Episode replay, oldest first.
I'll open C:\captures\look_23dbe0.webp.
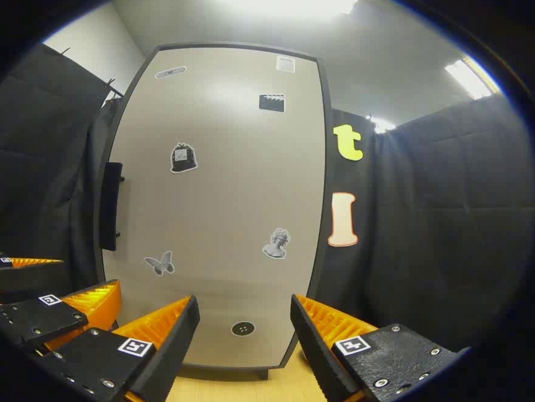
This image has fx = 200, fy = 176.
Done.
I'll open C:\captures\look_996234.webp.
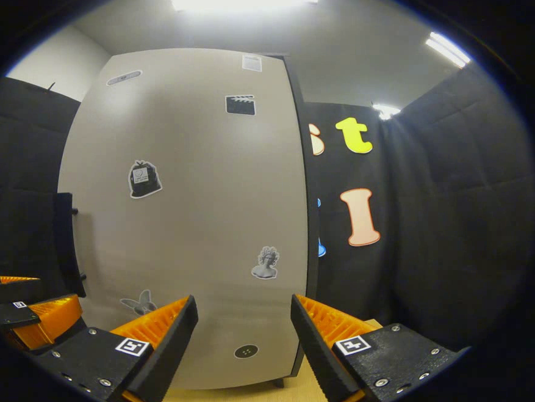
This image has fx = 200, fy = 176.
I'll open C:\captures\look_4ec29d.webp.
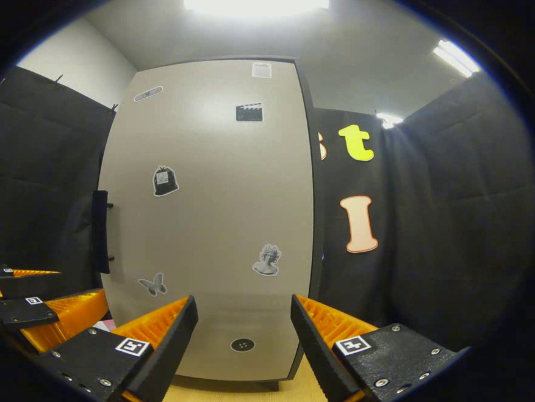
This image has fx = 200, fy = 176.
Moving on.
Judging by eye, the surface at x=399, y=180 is 858 millimeters from the camera.
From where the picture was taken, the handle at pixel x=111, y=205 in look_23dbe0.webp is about 212 millimeters away.
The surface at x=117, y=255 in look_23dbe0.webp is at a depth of 235 millimeters.
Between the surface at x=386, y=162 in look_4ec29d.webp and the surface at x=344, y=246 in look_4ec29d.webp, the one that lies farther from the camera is the surface at x=386, y=162 in look_4ec29d.webp.
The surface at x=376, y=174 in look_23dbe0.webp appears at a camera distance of 895 millimeters.
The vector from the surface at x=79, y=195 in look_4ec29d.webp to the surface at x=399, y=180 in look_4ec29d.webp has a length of 1538 millimeters.
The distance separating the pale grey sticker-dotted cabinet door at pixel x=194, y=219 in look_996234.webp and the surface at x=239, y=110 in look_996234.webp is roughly 188 millimeters.
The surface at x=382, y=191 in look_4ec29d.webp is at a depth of 888 millimeters.
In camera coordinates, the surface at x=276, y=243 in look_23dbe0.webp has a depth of 291 millimeters.
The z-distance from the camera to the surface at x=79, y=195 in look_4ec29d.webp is 539 millimeters.
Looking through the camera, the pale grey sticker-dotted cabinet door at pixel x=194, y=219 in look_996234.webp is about 210 millimeters away.
